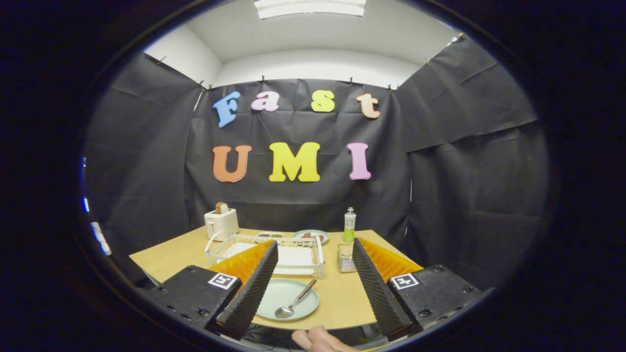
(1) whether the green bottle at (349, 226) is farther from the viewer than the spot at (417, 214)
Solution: no
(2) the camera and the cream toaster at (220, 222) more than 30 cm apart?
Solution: yes
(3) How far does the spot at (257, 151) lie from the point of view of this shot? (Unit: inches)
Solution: approximately 40.2 in
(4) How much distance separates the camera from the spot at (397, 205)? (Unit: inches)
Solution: approximately 43.2 in
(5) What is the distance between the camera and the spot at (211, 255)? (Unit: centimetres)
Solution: approximately 37.0 cm
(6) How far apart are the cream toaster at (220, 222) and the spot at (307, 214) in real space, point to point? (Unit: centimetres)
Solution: approximately 57.6 cm
